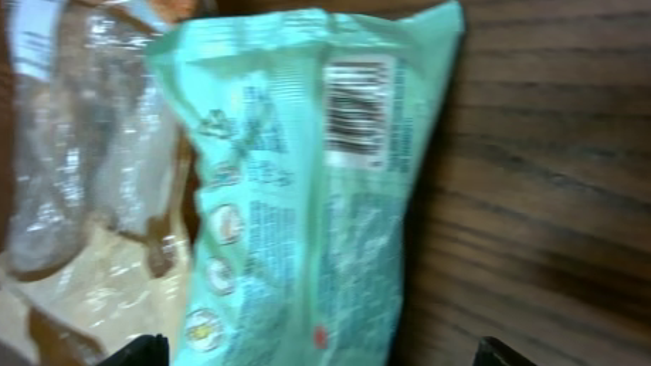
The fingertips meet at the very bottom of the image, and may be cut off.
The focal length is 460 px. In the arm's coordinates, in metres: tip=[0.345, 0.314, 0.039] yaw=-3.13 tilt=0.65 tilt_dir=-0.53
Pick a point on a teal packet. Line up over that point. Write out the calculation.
Teal packet: pixel (304, 90)
Going straight down, the gripper lands at: (373, 322)
Offset right in the picture ≈ -0.017 m
Offset up in the picture ≈ 0.058 m
Picture right, in the arm's axes = (cos(yaw), sin(yaw)) = (cos(-3.13), sin(-3.13)) = (-1.000, -0.012)
Picture up, in the arm's axes = (-sin(yaw), cos(yaw)) = (0.012, -1.000)
Move = offset right · picture right + offset up · picture up = -0.017 · (-1.000, -0.012) + 0.058 · (0.012, -1.000) = (0.018, -0.058) m
New position = tip + move = (0.345, 0.314) + (0.018, -0.058) = (0.363, 0.256) m
Length of the move = √(0.018² + (-0.058)²) = 0.061 m
Lined up before moving (within 0.02 m)? 0.061 ≥ 0.02, so no
